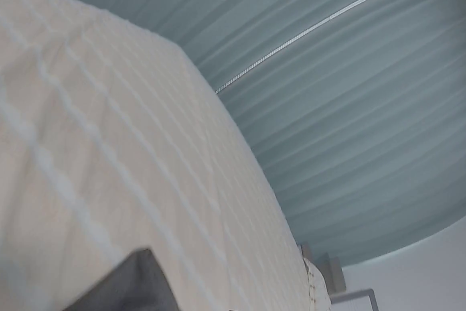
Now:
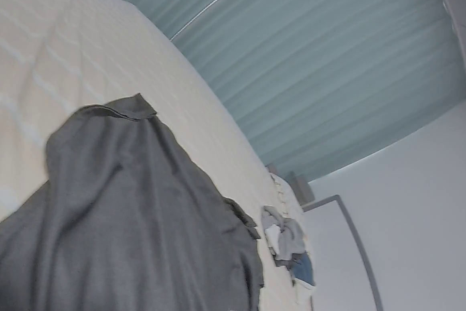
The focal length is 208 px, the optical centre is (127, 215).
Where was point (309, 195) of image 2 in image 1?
[341, 283]
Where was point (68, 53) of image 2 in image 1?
out of view
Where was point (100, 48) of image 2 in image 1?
[94, 128]
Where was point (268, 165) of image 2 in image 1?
[302, 245]
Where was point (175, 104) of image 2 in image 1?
[213, 223]
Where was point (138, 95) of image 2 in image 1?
[141, 259]
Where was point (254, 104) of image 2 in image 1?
[300, 176]
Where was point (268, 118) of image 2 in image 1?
[313, 194]
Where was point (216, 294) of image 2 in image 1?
out of view
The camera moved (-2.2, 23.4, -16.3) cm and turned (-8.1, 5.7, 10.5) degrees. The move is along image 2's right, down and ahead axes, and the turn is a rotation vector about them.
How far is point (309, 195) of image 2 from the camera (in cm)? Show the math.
Match in image 1: (341, 283)
Lens distortion: too large to triangulate
Depth ≈ 142.8 cm
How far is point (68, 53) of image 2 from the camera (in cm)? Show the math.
Match in image 1: out of view, so can't triangulate
Depth ≈ 28.6 cm
